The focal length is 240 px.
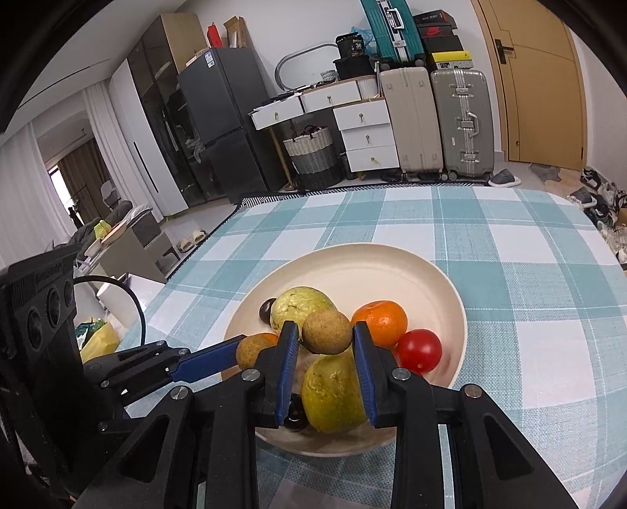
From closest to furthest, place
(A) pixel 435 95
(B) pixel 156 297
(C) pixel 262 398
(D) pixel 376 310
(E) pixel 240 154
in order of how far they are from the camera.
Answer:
(C) pixel 262 398
(D) pixel 376 310
(B) pixel 156 297
(A) pixel 435 95
(E) pixel 240 154

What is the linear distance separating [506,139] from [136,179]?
164.61 inches

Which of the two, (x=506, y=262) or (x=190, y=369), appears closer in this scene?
(x=190, y=369)

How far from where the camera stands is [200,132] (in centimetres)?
170.6

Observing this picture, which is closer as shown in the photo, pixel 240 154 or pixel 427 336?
pixel 427 336

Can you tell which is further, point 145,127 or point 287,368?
point 145,127

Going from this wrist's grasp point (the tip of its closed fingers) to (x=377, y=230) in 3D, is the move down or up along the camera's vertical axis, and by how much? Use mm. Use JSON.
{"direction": "up", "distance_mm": 88}

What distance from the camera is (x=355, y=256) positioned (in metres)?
0.245

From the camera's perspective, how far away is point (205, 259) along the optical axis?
0.391 meters

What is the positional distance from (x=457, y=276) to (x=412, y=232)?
0.092m

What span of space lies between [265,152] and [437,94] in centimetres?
138.5

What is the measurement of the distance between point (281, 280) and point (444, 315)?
16.1cm

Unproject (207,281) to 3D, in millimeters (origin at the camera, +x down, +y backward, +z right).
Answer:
(16, -333, -177)

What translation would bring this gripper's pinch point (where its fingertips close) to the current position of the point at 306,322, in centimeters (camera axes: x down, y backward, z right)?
(-1.1, 1.0, -1.0)

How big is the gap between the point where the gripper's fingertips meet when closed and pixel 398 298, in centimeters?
9.7

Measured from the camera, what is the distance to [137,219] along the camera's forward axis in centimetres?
123.1

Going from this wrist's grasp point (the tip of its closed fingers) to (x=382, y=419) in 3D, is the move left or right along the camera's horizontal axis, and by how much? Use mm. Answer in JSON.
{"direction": "right", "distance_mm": 17}

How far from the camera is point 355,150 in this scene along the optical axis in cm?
148.1

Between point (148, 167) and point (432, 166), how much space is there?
315.9 cm

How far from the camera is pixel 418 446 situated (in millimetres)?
45

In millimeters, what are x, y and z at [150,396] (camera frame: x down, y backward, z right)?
(142, -190, -196)

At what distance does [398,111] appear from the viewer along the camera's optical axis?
1.178 m

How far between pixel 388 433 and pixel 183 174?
2.931m

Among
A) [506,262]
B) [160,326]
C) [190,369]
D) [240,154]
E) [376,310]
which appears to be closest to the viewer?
[190,369]

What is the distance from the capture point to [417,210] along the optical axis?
315 mm

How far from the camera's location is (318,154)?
1.566 meters

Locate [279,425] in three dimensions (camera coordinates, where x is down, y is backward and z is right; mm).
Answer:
(50, -66, -15)
